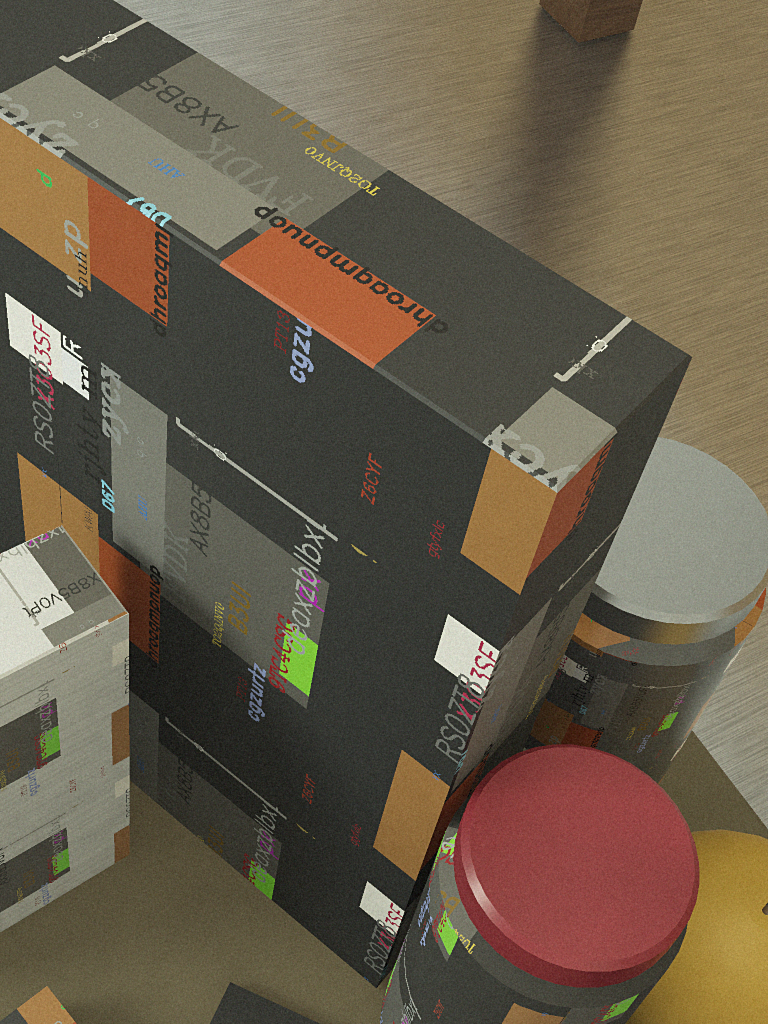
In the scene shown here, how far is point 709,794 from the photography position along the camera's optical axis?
0.559 metres

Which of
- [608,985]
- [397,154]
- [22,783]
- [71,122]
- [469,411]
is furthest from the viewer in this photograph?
[397,154]

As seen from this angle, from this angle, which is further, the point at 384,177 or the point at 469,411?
the point at 384,177

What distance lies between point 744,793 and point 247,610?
0.995 metres

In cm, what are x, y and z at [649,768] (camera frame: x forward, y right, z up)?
(49.0, 9.1, -8.8)

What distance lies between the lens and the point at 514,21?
202.7 centimetres

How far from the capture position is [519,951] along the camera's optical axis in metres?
0.362

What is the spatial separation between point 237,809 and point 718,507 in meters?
0.187

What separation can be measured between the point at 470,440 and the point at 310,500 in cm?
6.3

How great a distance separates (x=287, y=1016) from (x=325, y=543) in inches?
8.22

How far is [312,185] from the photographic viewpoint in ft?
1.082

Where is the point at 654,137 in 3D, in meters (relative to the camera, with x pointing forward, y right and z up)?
(1.899, 0.360, 0.498)

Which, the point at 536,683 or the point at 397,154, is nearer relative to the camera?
the point at 536,683

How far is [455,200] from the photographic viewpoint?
1.760 m

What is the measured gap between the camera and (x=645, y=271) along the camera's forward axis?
172.5 centimetres

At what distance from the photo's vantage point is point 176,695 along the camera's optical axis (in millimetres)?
457

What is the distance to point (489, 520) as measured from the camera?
0.301 meters
